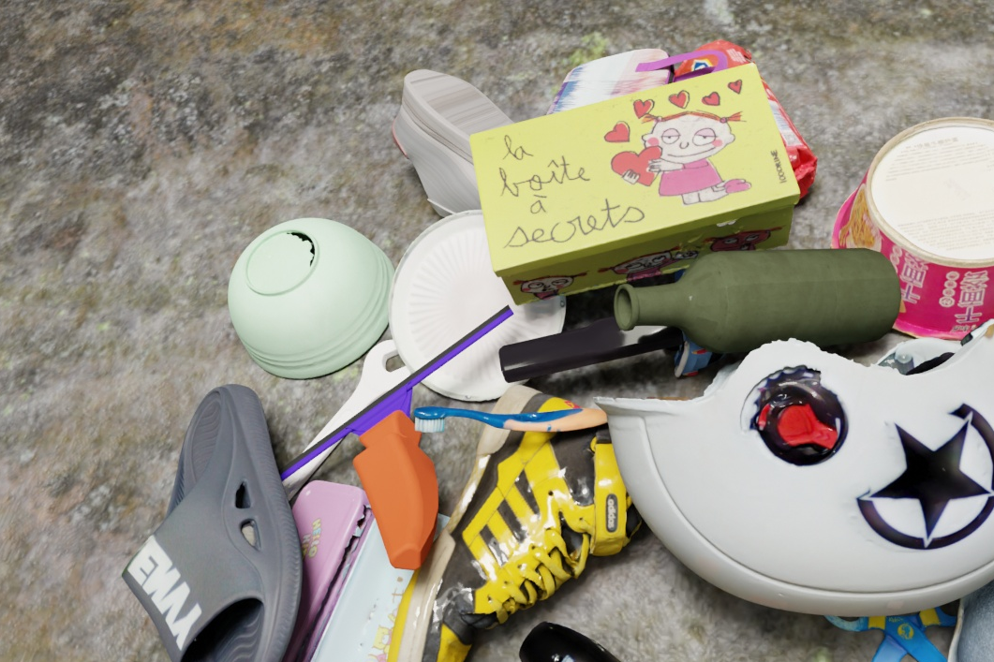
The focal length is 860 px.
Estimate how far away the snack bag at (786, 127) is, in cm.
74.7
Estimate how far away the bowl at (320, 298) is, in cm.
74.6
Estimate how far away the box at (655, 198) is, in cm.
64.1
